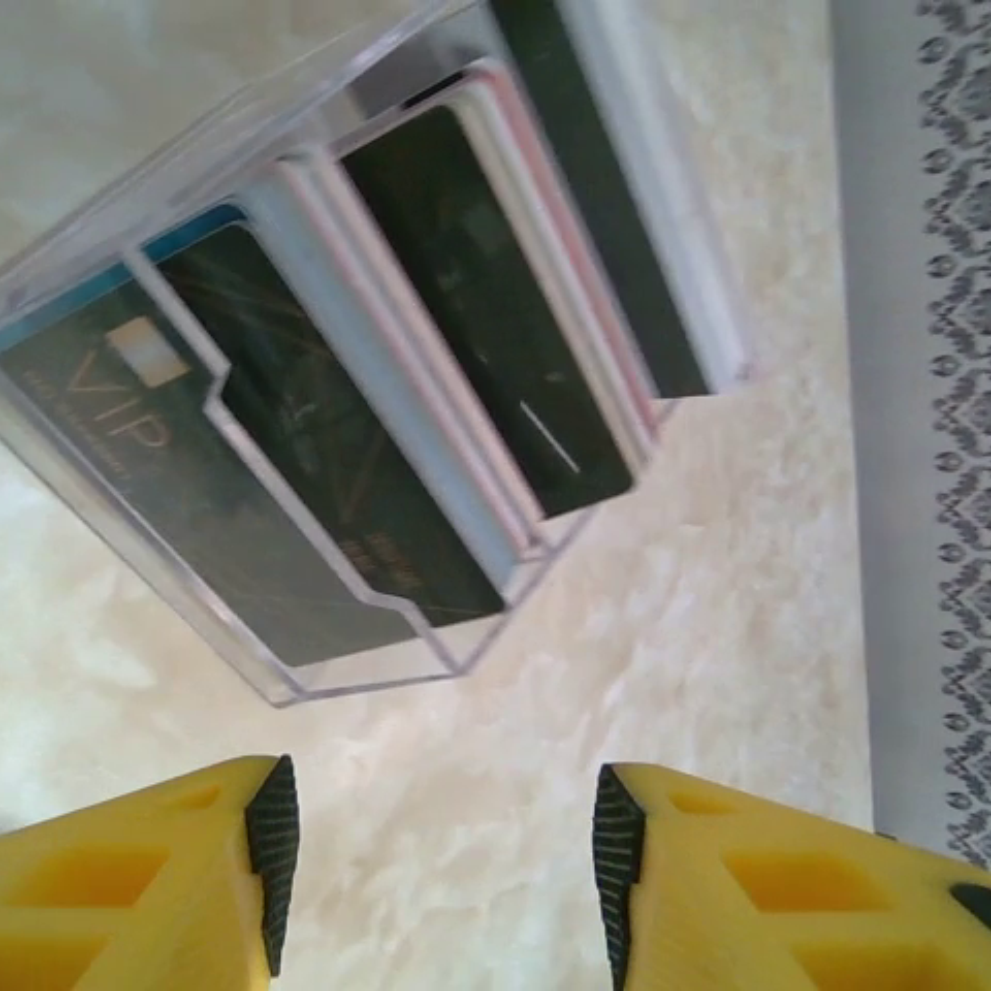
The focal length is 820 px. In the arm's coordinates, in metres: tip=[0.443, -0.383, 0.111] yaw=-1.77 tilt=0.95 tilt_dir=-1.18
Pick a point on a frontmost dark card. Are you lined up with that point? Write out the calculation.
Frontmost dark card: at (292, 393)
Where the gripper would land if lowered vertically: (82, 686)
Gap right in the picture ≈ 0.009 m
Gap up in the picture ≈ 0.052 m
Picture right, in the arm's axes = (cos(yaw), sin(yaw)) = (cos(-1.77), sin(-1.77)) = (-0.198, -0.980)
Picture up, in the arm's axes = (-sin(yaw), cos(yaw)) = (0.980, -0.198)
Move = gap right * picture right + gap up * picture up = 0.009 * (-0.198, -0.980) + 0.052 * (0.980, -0.198) = (0.049, -0.019) m
Target = tip + move = (0.443, -0.383) + (0.049, -0.019) = (0.492, -0.402) m
Distance to move = sqrt(0.049^2 + (-0.019)^2) = 0.053 m
Lined up (within 0.02 m)? 0.053 >= 0.02, so no
